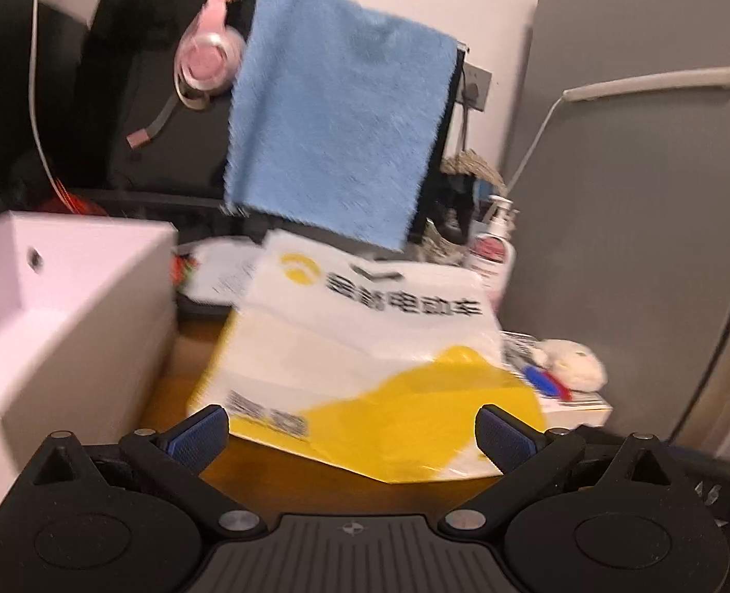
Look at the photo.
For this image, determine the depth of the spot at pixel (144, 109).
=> 0.439 meters
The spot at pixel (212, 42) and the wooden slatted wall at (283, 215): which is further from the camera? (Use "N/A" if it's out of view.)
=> N/A
